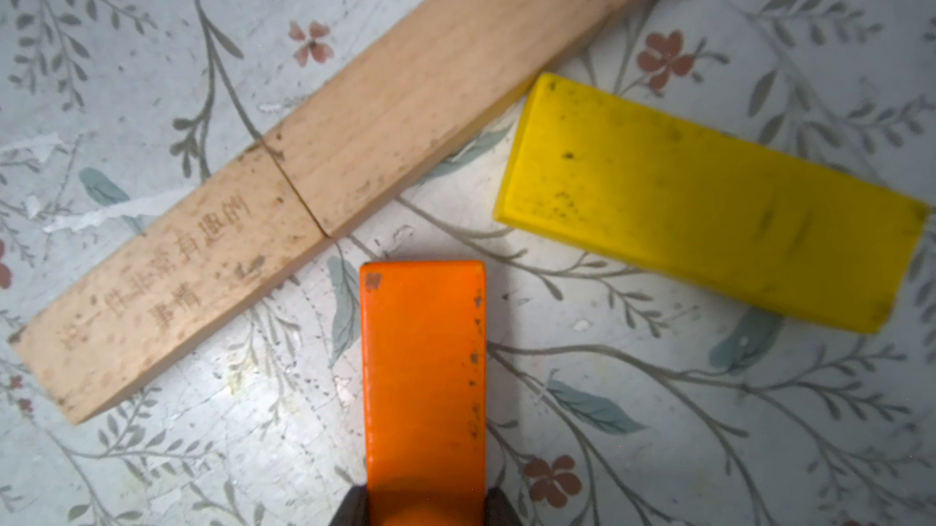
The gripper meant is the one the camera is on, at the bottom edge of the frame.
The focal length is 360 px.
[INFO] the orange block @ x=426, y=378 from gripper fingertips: 3.7 cm
